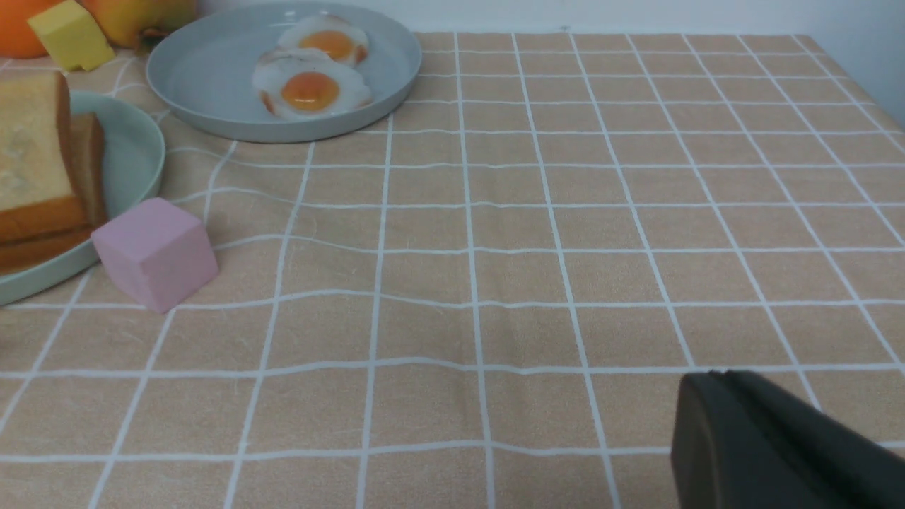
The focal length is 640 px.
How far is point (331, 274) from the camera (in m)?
0.32
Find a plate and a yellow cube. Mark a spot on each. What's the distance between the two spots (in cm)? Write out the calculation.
Plate: at (202, 61), depth ≈ 47.0 cm
Yellow cube: at (64, 25), depth ≈ 43.8 cm
Gap in the image plane ≈ 8.3 cm
Depth gap = 47.0 − 43.8 = 3.2 cm
Total distance = √(gap in the image plane² + depth gap²) = √(8.3² + 3.2²) = 8.9 cm
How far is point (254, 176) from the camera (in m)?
0.38
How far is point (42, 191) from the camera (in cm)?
29.6
